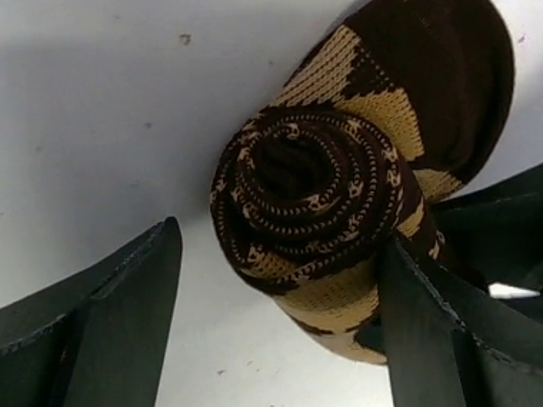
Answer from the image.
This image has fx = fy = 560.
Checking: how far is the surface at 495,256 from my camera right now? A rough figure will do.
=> Roughly 19 cm from the viewpoint.
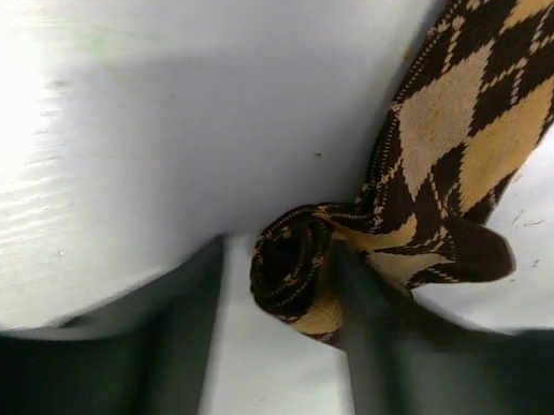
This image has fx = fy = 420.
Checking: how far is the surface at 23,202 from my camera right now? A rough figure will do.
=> Roughly 12 cm from the viewpoint.
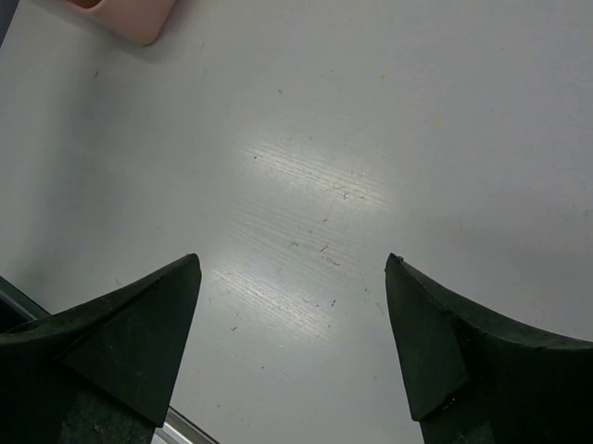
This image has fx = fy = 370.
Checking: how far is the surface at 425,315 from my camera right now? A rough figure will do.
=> Roughly 10 cm from the viewpoint.
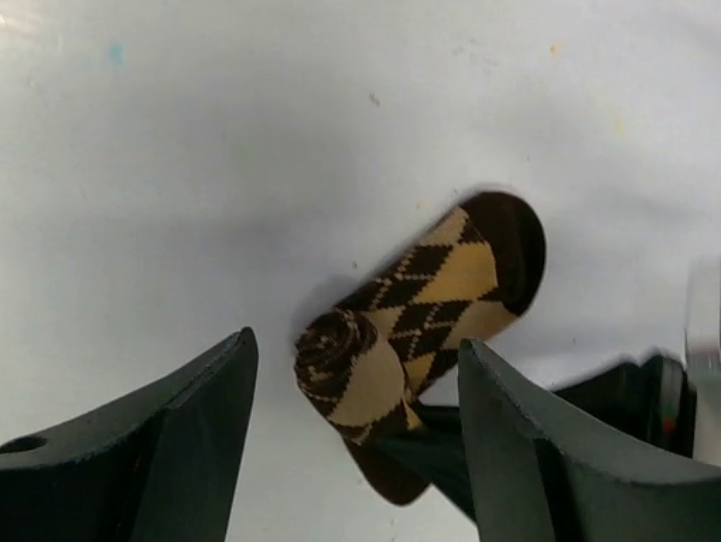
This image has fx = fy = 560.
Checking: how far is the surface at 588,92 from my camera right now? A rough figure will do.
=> Roughly 30 cm from the viewpoint.
